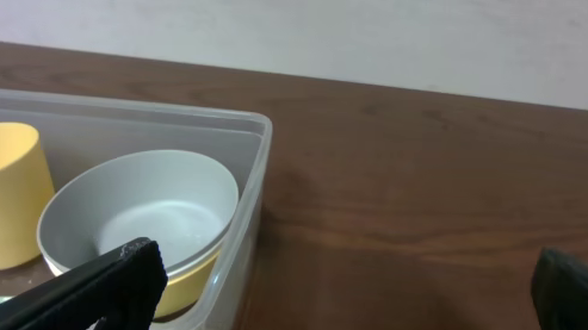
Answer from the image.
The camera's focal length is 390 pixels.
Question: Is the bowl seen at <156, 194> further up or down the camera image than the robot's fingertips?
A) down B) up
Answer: B

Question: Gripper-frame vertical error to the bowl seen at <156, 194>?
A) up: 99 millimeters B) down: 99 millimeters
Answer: B

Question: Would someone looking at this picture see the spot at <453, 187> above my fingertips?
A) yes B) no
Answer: A

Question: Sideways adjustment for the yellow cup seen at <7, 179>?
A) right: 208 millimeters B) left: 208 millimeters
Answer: B

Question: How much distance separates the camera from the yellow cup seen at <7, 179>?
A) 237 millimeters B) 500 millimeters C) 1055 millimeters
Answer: A

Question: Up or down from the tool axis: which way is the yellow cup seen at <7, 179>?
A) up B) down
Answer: B

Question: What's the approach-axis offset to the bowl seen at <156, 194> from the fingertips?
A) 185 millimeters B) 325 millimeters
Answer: A

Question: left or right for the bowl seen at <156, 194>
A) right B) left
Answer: B

